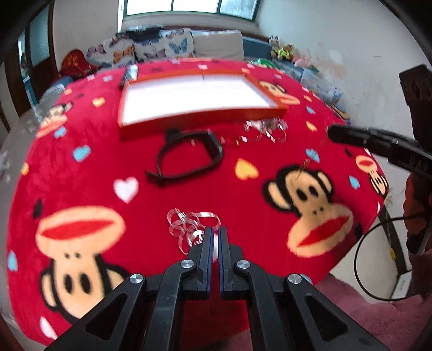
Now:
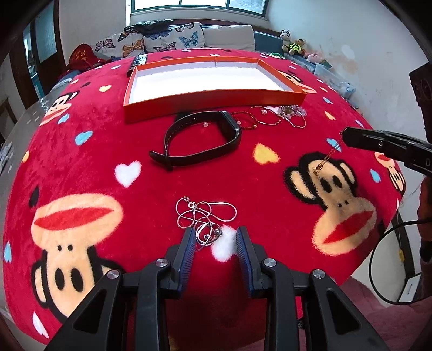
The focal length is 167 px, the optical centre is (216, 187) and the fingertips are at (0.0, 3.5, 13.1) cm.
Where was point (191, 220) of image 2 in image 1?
[182, 229]
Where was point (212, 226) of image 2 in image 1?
[200, 234]
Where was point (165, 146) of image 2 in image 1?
[158, 167]
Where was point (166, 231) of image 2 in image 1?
[162, 239]
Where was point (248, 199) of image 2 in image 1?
[230, 211]
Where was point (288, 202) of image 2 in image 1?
[265, 212]
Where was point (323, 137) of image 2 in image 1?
[303, 149]
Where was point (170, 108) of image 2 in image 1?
[161, 128]
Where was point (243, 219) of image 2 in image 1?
[226, 228]
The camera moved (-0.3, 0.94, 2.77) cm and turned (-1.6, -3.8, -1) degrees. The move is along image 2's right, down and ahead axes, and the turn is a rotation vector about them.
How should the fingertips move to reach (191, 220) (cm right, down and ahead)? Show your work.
In image 1: (182, 229)
Lens distortion: small
Without the rotation = (182, 229) rotated by (1.6, 3.8, 1) degrees = (193, 223)
Parallax in y = 223 - 220 = 3 px, too small to triangulate
Depth by eye: about 13.2 cm
Right of the camera = (x - centre x) * depth / focal length = (191 - 216) * 13.2 / 167 = -2.0 cm
Down from the camera = (y - centre y) * depth / focal length = (220 - 187) * 13.2 / 167 = 2.6 cm
From the fingertips = (right, down, depth) - fingertips = (-2.0, 2.6, 13.2) - (0.0, 3.5, 13.1) = (-2.0, -0.9, 0.1) cm
Between the fingers? yes
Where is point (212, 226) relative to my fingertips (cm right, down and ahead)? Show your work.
In image 1: (200, 234)
Lens distortion: small
Without the rotation = (200, 234) rotated by (1.6, 3.8, 1) degrees = (210, 229)
Parallax in y = 229 - 226 = 3 px, too small to triangulate
Depth by eye: about 13.1 cm
Right of the camera = (x - centre x) * depth / focal length = (212 - 216) * 13.1 / 167 = -0.3 cm
Down from the camera = (y - centre y) * depth / focal length = (226 - 187) * 13.1 / 167 = 3.1 cm
From the fingertips = (right, down, depth) - fingertips = (-0.3, 3.1, 13.1) - (0.0, 3.5, 13.1) = (-0.3, -0.4, 0.0) cm
Between the fingers? yes
